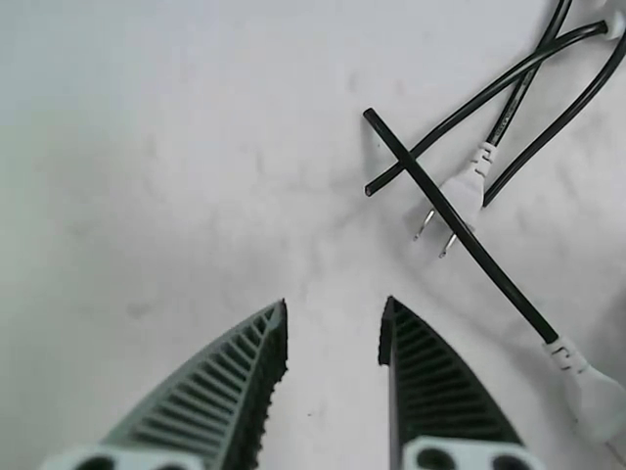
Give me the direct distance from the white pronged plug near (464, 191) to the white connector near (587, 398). 0.086 m
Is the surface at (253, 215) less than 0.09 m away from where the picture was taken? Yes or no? No
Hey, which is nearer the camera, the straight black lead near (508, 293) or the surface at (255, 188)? The straight black lead near (508, 293)
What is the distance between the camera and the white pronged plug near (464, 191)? 0.169 m
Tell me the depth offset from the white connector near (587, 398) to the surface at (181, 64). 0.029 m
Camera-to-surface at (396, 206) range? 0.175 m
